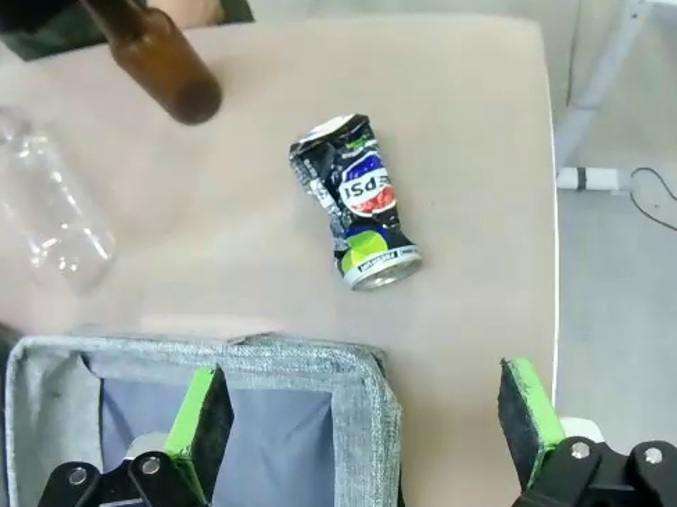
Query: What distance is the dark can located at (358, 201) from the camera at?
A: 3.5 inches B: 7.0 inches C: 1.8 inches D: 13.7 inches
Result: D
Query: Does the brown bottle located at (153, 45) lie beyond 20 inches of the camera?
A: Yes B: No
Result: B
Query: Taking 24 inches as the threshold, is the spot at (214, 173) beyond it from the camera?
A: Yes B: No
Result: B
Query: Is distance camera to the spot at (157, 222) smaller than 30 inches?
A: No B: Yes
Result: B
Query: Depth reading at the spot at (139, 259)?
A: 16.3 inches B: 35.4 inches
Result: A
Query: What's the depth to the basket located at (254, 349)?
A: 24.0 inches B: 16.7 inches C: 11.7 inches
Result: C
